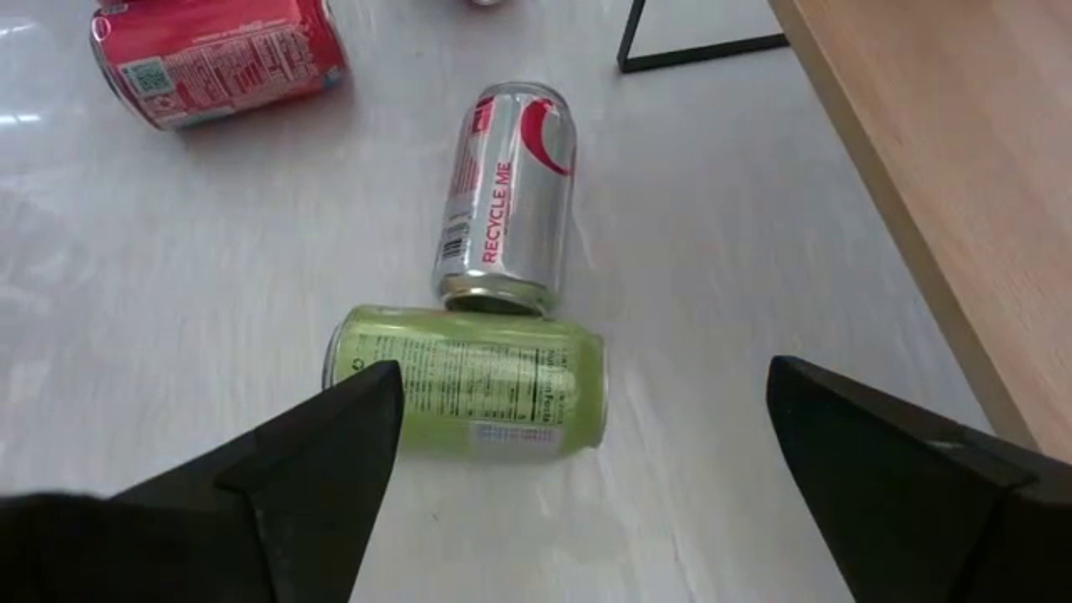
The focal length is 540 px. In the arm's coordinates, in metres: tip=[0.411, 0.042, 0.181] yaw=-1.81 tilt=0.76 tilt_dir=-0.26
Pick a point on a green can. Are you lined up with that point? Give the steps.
Green can: pixel (505, 374)
Going straight down, the gripper lands at: (548, 475)
Gap right in the picture: about -0.020 m
Gap up in the picture: about 0.035 m
Picture right, in the arm's axes = (cos(yaw), sin(yaw)) = (cos(-1.81), sin(-1.81)) = (-0.237, -0.972)
Picture up, in the arm's axes = (-sin(yaw), cos(yaw)) = (0.972, -0.237)
Move = gap right * picture right + gap up * picture up = -0.020 * (-0.237, -0.972) + 0.035 * (0.972, -0.237) = (0.039, 0.011) m
Goal = tip + move = (0.411, 0.042) + (0.039, 0.011) = (0.450, 0.053) m
Distance to move = sqrt(0.039^2 + 0.011^2) = 0.041 m
Lined up (within 0.02 m)? 0.041 >= 0.02, so no
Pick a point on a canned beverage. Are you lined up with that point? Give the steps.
Canned beverage: pixel (496, 277)
Going straight down, the gripper lands at: (548, 475)
Gap right in the picture: about -0.025 m
Gap up in the picture: about 0.078 m
Picture right, in the arm's axes = (cos(yaw), sin(yaw)) = (cos(-1.81), sin(-1.81)) = (-0.237, -0.972)
Picture up, in the arm's axes = (-sin(yaw), cos(yaw)) = (0.972, -0.237)
Move = gap right * picture right + gap up * picture up = -0.025 * (-0.237, -0.972) + 0.078 * (0.972, -0.237) = (0.082, 0.006) m
Goal = tip + move = (0.411, 0.042) + (0.082, 0.006) = (0.493, 0.048) m
Distance to move = sqrt(0.082^2 + 0.006^2) = 0.082 m
Lined up (within 0.02 m)? 0.082 >= 0.02, so no
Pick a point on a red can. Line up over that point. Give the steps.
Red can: pixel (203, 59)
Going straight down, the gripper lands at: (548, 475)
Gap right in the picture: about -0.183 m
Gap up in the picture: about 0.203 m
Picture right, in the arm's axes = (cos(yaw), sin(yaw)) = (cos(-1.81), sin(-1.81)) = (-0.237, -0.972)
Picture up, in the arm's axes = (-sin(yaw), cos(yaw)) = (0.972, -0.237)
Move = gap right * picture right + gap up * picture up = -0.183 * (-0.237, -0.972) + 0.203 * (0.972, -0.237) = (0.241, 0.130) m
Goal = tip + move = (0.411, 0.042) + (0.241, 0.130) = (0.652, 0.172) m
Distance to move = sqrt(0.241^2 + 0.130^2) = 0.274 m
Lined up already (within 0.02 m)? 0.274 >= 0.02, so no
